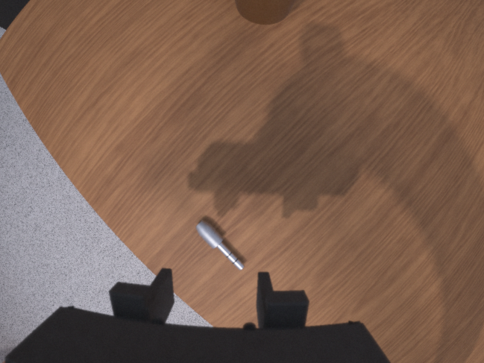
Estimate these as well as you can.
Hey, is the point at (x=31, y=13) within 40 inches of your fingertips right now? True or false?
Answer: True.
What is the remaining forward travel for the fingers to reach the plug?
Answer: Approx. 2.8 inches.
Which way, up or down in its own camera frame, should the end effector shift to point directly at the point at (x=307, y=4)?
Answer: Up.
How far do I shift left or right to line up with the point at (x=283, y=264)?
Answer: Right: 2.1 inches.
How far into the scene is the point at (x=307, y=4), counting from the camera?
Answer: Approx. 7.4 inches.
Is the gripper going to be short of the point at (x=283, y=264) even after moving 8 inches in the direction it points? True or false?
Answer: False.
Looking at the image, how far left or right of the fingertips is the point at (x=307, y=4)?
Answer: Right: 3.1 inches.
